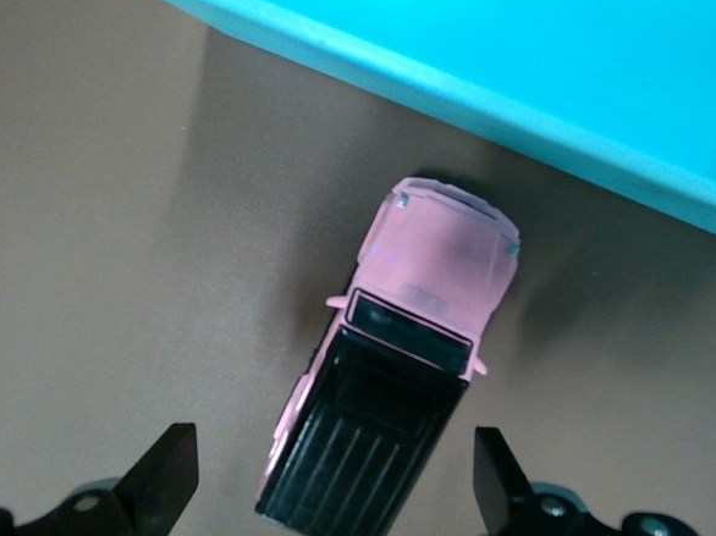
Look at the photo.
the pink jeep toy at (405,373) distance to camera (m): 0.143
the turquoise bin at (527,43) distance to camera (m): 0.164
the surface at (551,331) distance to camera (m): 0.184
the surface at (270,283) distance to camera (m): 0.193
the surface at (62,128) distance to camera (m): 0.190
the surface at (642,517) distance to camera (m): 0.098
